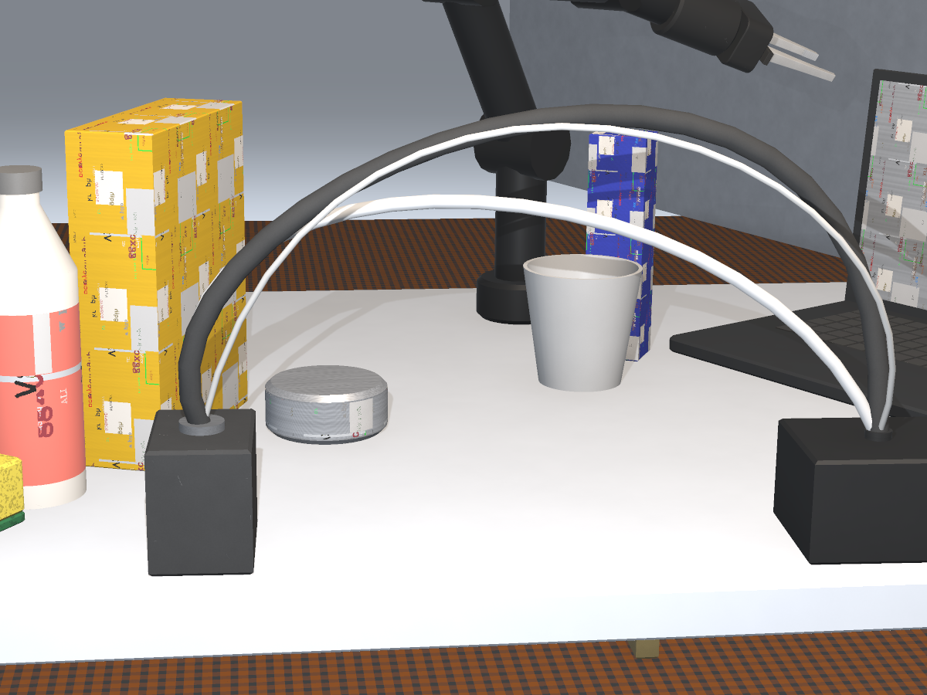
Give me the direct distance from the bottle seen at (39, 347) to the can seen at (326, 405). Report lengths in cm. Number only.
21.9
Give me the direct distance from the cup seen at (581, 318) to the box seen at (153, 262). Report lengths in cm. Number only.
35.0
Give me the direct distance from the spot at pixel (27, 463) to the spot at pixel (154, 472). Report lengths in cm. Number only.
14.7
